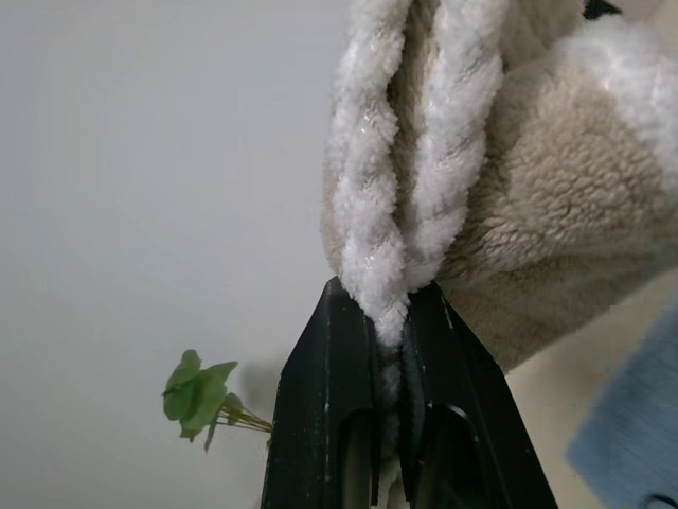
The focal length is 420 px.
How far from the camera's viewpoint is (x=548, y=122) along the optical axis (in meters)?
0.068

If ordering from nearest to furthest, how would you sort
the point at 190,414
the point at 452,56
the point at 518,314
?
the point at 452,56 < the point at 518,314 < the point at 190,414

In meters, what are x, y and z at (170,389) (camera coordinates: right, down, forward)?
(-0.261, 0.215, 0.650)

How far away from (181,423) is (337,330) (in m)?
0.630

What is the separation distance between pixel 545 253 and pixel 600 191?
0.56 inches

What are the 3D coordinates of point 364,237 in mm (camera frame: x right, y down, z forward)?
(4, -3, 66)

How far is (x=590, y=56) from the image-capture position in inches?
2.72

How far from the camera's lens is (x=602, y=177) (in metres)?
0.067

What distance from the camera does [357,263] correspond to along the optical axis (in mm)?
68

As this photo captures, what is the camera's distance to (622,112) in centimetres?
6.6

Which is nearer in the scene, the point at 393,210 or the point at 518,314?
the point at 393,210

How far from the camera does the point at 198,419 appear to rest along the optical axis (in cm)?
60.8

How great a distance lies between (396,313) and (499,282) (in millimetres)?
29

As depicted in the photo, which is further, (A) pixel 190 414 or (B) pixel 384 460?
(A) pixel 190 414

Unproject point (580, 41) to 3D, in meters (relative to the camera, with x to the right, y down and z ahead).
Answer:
(0.042, -0.036, 0.071)

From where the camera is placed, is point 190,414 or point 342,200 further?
point 190,414

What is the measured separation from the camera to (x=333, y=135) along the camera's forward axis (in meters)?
0.067

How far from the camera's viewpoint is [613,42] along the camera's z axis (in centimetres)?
6.8

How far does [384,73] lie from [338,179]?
0.058 feet

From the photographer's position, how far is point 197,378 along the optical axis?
25.08 inches

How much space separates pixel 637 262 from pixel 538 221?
0.088ft

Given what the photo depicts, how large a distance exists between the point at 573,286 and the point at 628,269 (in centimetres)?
1.1

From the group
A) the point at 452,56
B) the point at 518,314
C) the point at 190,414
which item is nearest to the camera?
the point at 452,56
